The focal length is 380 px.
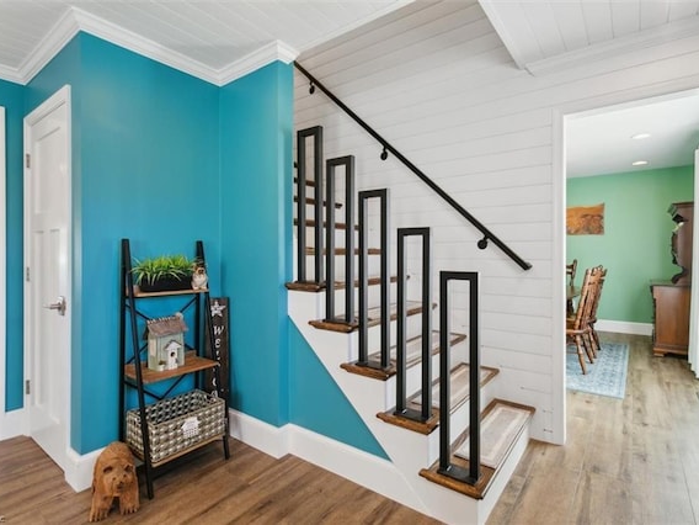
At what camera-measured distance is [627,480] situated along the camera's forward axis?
1.93 metres

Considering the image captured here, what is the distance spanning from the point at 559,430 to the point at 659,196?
474cm

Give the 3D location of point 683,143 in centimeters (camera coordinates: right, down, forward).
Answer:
(366, -130, 413)

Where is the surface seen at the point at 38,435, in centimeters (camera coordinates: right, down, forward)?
(-191, 106, 239)

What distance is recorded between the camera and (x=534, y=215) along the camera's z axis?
2.34 metres

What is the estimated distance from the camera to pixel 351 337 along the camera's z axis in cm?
206

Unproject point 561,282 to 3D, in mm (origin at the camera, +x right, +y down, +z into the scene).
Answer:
(1274, 122, 2276)

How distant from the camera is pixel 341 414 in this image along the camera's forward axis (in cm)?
209

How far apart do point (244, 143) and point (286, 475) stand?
1956 millimetres

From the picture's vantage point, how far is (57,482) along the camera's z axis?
6.55 ft

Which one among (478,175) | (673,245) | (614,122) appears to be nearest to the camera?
(478,175)

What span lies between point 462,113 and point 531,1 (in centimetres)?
88

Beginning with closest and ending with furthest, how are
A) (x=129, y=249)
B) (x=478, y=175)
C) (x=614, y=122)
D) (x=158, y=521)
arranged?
(x=158, y=521) < (x=129, y=249) < (x=478, y=175) < (x=614, y=122)

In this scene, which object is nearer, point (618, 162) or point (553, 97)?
point (553, 97)

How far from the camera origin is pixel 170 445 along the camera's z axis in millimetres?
1956

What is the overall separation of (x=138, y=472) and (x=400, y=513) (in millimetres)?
1410

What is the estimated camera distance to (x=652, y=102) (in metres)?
2.07

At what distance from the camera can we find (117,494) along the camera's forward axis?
1.73m

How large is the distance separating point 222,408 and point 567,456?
1987 mm

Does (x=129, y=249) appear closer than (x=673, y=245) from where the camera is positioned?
Yes

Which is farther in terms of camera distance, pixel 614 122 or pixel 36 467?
pixel 614 122

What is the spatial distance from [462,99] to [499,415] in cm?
206

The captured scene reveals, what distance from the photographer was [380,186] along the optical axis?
297cm
